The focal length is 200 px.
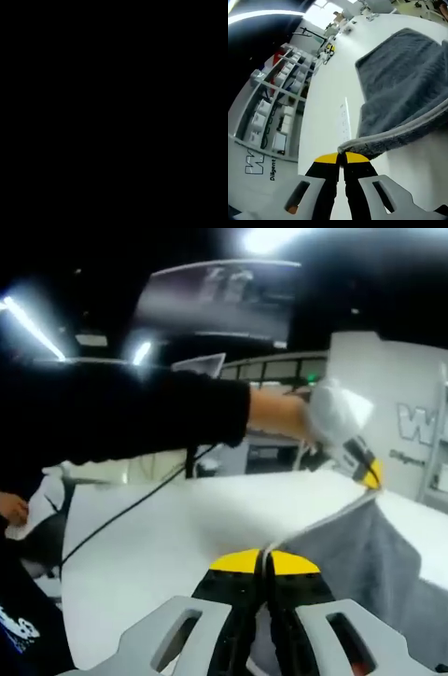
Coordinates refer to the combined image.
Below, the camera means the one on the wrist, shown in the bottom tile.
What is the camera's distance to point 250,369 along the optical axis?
464.8 cm

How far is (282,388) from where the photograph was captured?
3913 millimetres

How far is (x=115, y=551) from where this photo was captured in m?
0.241

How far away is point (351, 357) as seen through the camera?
2.190 m

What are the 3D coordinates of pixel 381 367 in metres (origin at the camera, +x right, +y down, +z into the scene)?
(2.051, -1.206, 1.869)

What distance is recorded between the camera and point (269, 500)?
1.700ft

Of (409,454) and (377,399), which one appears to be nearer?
(409,454)

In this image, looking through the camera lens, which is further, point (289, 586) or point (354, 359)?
point (354, 359)

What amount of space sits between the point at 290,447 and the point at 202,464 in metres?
1.231

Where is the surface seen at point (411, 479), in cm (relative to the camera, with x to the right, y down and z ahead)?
(224.9, 31.9, 158.8)

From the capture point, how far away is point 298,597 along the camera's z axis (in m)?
0.057

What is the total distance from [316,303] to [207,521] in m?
2.937

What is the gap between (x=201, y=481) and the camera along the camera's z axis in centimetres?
59.6

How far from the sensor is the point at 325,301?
1.779m

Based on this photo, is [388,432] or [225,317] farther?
[388,432]

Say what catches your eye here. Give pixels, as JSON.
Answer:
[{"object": "black cable", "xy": [135, 503]}]

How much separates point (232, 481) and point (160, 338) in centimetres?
56.2

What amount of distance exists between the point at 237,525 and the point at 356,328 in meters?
3.137
